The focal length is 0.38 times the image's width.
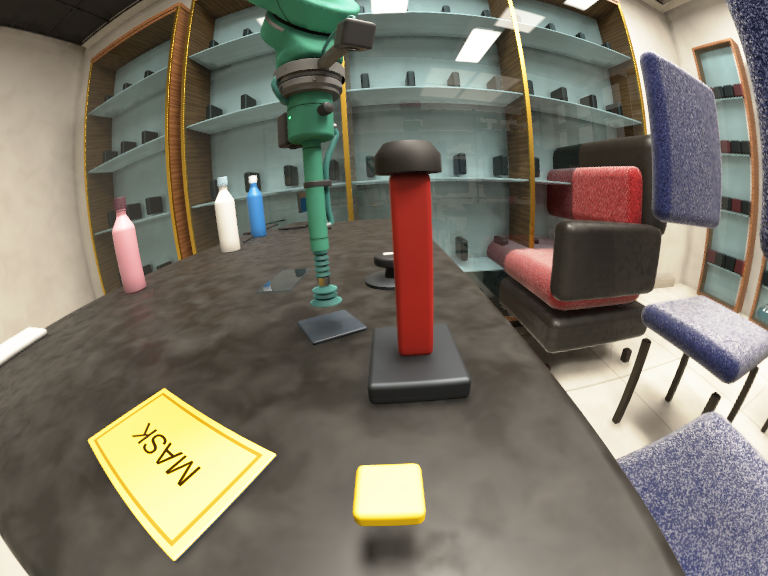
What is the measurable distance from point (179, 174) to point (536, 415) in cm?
231.1

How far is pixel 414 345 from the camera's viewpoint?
209 mm

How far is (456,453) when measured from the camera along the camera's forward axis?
14.4cm

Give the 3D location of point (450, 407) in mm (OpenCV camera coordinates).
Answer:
(44, 80, 182)

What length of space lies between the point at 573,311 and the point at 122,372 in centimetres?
152.1

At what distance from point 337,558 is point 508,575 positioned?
0.237 ft

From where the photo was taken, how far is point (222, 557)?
78mm

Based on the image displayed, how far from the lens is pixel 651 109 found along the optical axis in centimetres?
54.9

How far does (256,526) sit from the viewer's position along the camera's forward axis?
0.325 feet

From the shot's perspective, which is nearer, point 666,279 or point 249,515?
point 249,515

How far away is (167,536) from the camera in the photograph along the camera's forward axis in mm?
78

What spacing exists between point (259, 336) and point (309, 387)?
0.386ft

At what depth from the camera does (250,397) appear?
0.650 ft

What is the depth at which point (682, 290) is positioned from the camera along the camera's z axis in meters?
2.097

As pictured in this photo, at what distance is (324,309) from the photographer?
1.187 ft

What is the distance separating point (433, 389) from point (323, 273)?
0.519ft

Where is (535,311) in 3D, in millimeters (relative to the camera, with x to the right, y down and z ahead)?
(732, 113, 1292)

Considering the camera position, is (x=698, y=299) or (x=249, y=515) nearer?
(x=249, y=515)

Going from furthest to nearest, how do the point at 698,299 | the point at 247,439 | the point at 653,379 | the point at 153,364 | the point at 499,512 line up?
the point at 653,379 → the point at 698,299 → the point at 153,364 → the point at 247,439 → the point at 499,512

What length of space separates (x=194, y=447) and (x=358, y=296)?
287 mm

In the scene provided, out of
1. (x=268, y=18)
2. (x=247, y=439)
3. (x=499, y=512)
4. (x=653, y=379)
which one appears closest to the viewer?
(x=499, y=512)

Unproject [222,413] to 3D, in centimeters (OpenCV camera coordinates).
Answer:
(-11.7, 9.1, 17.8)

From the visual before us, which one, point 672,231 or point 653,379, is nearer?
point 653,379
